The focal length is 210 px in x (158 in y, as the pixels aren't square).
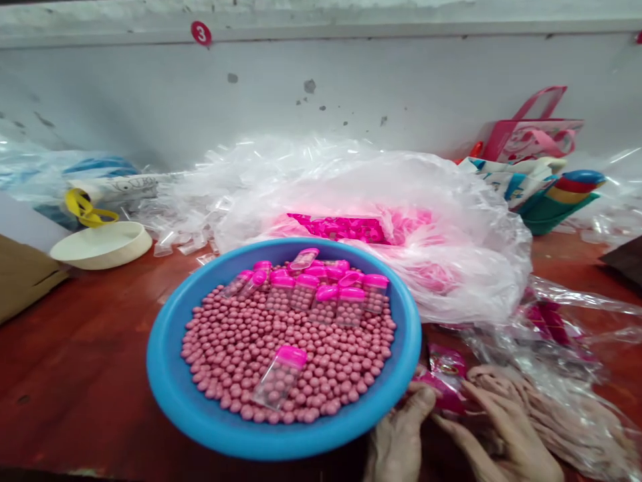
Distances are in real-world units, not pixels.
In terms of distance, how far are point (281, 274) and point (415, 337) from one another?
0.233 meters

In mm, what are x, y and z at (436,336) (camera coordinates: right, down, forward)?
(187, 205, 340)

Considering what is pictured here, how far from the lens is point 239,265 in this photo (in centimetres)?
38.0

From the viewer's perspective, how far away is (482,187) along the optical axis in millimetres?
314

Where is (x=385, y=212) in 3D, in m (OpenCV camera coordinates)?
(0.120, -0.070, 0.392)

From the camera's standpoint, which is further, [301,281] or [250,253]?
[250,253]

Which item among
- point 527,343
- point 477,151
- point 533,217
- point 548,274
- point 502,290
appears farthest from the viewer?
point 477,151

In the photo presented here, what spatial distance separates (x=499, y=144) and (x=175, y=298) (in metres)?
0.936

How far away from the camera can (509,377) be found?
26.8 centimetres

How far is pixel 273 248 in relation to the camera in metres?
0.386

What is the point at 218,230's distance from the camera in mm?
448

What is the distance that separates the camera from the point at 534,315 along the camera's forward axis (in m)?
0.336

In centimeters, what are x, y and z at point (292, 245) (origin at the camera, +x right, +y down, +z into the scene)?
(-5.2, 1.2, 39.0)

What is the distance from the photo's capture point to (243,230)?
0.451 m

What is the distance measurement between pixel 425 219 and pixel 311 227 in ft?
0.766

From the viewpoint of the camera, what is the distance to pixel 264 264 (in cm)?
38.0

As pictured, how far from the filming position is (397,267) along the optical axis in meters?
0.339

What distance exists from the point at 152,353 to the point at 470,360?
16.53 inches

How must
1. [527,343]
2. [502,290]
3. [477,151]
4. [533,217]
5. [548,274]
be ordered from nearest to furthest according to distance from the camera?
[502,290], [527,343], [548,274], [533,217], [477,151]

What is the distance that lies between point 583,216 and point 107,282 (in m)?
1.265

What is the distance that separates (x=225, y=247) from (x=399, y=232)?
1.157 ft

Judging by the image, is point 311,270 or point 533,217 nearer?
point 311,270

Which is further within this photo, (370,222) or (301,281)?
(370,222)
